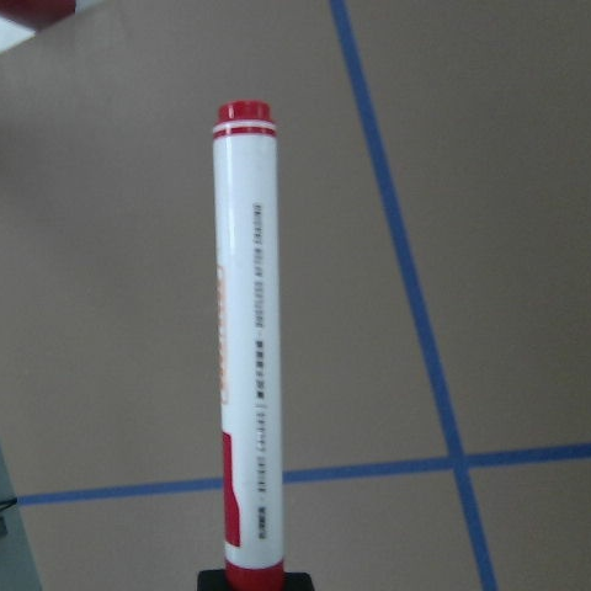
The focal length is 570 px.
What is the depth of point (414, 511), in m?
0.405
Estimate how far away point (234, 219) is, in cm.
12.1
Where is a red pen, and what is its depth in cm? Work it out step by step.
Position in the image: (246, 346)
Edge pixels: (220, 346), (280, 345)
Apparent span = sqrt((280 - 220)**2 + (346 - 345)**2) = 60 px
Actual span ~ 1.3 cm
Distance = focal length * actual span / apparent span = 570 * 1.3 / 60 = 12.3 cm
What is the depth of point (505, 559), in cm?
38.8
